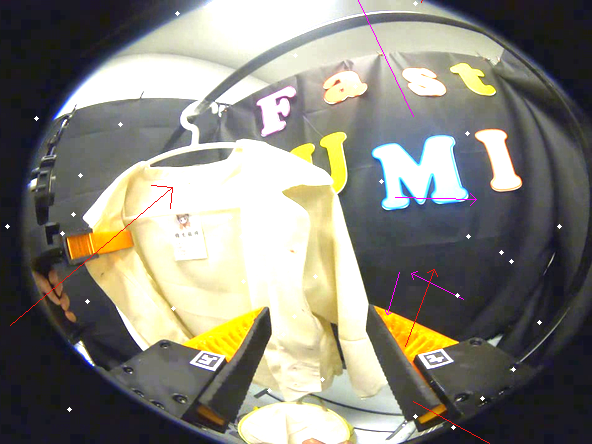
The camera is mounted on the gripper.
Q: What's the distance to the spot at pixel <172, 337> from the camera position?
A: around 232 mm
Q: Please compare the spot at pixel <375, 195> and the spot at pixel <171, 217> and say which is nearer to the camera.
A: the spot at pixel <171, 217>
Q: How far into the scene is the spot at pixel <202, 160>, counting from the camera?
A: around 1152 mm
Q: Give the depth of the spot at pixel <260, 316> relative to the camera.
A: around 131 mm
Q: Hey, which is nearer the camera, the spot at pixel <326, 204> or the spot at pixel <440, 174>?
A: the spot at pixel <326, 204>
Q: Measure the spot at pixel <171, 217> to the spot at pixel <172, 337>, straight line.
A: around 235 mm
